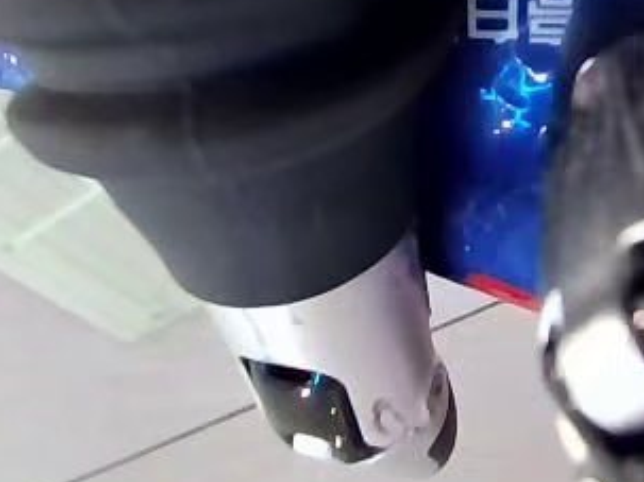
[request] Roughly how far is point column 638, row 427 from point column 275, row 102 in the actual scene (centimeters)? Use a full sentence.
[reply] Point column 638, row 427 and point column 275, row 102 sit about 4.7 cm from each other.
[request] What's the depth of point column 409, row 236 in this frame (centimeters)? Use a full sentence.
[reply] Along the camera's viewing axis, point column 409, row 236 is 9.5 cm out.
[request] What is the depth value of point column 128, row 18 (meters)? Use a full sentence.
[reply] The range from the camera to point column 128, row 18 is 0.063 m.
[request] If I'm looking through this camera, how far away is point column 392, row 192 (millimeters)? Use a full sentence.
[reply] The range from the camera to point column 392, row 192 is 87 mm.
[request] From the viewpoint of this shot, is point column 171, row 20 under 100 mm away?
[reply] Yes
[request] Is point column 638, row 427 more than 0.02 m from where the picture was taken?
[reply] Yes
